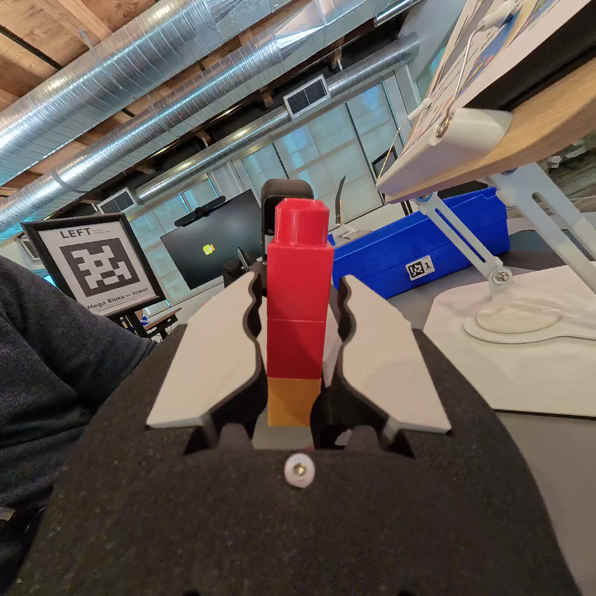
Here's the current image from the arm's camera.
Which sits closer to the camera, pixel 121,580 or pixel 587,475, in this frame?
Pixel 121,580.
So how much further back is pixel 368,142 than pixel 306,486, then? Use inches. Round it.
184 in.
How far back from the lens is pixel 316,263? Use inches. Round it.
5 in.
Tell me by how much pixel 222,260 is farther from the camera than pixel 102,238. Use inches. Round it.
129 in.
Please give distance of pixel 368,142 from pixel 316,263. Use inches. Round it.
221 in.
Distance from pixel 587,475 to pixel 222,260? Use inches. Round it.
166 in.
